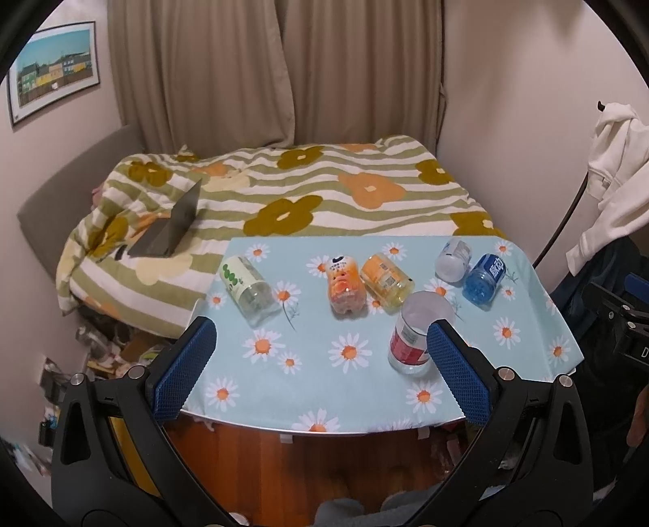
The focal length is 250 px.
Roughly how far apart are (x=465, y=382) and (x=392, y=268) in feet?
1.070

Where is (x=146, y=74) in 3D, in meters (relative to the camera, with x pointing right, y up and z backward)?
(-1.148, 1.131, -1.015)

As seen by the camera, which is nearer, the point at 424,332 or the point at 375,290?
the point at 424,332

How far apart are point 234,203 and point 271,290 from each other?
0.724 metres

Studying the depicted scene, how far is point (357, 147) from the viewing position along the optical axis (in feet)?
4.667

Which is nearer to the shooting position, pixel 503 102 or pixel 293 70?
pixel 503 102

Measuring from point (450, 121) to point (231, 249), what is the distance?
4.758ft

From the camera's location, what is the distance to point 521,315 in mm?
358

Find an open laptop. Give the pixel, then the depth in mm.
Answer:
[170,227], 716 mm

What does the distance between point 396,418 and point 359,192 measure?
880 mm

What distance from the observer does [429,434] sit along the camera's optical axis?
2.445 feet

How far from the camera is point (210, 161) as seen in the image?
1384mm

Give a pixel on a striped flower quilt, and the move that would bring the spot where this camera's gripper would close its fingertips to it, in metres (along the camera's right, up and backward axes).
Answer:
(304, 191), offset (-0.074, 0.270, -0.879)

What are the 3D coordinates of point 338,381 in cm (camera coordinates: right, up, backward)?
(2.2, -18.6, -31.4)

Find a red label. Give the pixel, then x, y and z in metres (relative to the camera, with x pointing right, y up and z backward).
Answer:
(411, 337), at (0.097, -0.097, -0.250)

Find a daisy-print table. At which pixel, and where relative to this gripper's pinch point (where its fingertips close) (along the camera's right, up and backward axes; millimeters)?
[365, 397], offset (58, -168, -163)

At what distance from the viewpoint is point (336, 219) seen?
854mm

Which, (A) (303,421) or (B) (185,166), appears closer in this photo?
(A) (303,421)

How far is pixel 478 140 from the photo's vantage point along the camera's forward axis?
1.020 metres

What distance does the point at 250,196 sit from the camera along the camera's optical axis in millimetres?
1057

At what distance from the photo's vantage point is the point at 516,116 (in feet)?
2.276
